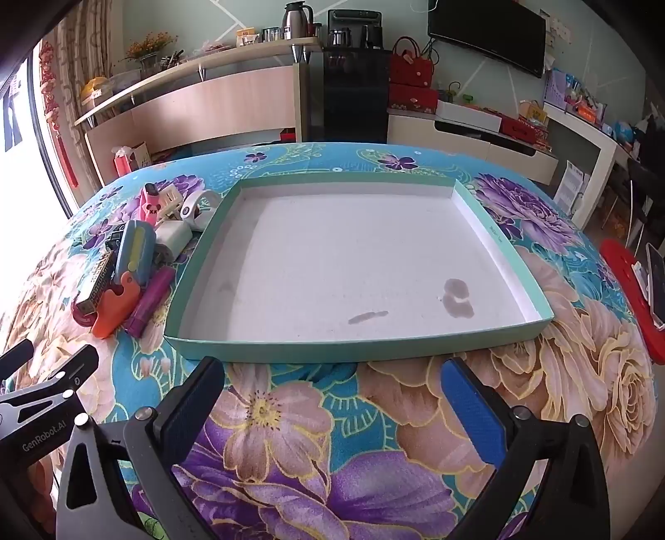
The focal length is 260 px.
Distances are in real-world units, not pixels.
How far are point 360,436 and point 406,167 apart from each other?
15.39 inches

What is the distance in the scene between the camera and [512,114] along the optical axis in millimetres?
1218

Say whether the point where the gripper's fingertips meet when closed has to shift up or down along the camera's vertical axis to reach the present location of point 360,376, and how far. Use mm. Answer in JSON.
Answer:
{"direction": "down", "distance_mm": 23}

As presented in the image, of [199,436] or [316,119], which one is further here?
[316,119]

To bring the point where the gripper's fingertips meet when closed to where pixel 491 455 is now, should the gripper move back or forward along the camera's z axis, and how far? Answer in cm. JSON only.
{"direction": "back", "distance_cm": 7.4}

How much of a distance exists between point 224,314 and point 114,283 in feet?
0.418

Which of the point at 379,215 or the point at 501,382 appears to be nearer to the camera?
the point at 501,382

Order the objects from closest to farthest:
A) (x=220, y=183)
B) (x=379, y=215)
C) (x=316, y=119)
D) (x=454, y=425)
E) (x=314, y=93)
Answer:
1. (x=454, y=425)
2. (x=379, y=215)
3. (x=220, y=183)
4. (x=314, y=93)
5. (x=316, y=119)

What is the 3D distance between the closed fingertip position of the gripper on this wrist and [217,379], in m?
0.060

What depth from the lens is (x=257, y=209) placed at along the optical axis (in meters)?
0.294

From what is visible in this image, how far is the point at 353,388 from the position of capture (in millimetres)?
154

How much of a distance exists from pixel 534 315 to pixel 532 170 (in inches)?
71.13

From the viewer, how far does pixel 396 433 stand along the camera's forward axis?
0.433 feet

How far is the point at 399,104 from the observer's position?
1.175 metres

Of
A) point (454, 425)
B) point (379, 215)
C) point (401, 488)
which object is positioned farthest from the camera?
point (379, 215)

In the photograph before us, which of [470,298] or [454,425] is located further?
[470,298]

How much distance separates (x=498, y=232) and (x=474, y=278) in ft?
0.207

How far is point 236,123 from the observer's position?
1.246m

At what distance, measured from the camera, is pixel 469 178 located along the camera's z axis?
0.359m

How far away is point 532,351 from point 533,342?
10mm

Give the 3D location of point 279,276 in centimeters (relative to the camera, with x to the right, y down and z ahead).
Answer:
(-4.5, -0.9, 21.9)

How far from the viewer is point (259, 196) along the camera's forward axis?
311 millimetres

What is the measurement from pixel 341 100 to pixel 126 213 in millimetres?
1149

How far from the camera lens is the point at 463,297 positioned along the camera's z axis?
19.9 centimetres

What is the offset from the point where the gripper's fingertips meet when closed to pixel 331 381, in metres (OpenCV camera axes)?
(-0.001, 0.026, 0.029)

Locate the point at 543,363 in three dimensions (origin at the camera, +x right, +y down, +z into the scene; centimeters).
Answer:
(17.6, 6.4, 14.9)

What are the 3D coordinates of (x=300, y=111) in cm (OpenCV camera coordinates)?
(-12.4, -71.0, 85.7)
